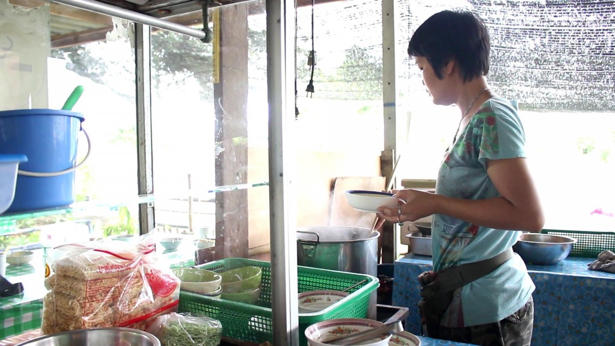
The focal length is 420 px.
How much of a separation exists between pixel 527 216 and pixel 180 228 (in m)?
1.19

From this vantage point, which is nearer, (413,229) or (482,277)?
(482,277)

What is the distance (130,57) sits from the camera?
1681mm

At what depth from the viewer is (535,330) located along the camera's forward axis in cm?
239

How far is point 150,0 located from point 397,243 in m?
2.26

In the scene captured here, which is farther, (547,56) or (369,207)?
(547,56)

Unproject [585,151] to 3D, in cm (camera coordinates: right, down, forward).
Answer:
(587, -45, 896)

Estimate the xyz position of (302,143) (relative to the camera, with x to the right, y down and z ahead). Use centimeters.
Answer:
(-4, -24, 352)

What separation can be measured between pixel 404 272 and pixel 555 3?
2.35m

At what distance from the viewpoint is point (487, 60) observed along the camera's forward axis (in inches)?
56.7

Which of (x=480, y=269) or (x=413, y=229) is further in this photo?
(x=413, y=229)

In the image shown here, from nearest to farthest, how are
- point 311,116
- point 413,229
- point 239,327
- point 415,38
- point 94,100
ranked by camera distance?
point 239,327 < point 415,38 < point 94,100 < point 413,229 < point 311,116

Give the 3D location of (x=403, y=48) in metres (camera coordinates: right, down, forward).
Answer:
(0.78, -1.01, 3.45)

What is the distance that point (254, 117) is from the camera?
1.33 metres

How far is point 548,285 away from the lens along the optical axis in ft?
7.82

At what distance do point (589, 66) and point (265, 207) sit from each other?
3282 mm

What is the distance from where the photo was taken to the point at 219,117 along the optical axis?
158 cm

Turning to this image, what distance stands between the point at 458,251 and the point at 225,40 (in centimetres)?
110

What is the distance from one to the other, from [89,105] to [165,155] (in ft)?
2.03

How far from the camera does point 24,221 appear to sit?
1.10m

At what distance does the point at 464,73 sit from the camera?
1.43 m

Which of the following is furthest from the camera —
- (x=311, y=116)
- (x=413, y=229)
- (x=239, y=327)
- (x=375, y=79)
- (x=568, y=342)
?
(x=311, y=116)

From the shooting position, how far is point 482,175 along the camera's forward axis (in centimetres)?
131
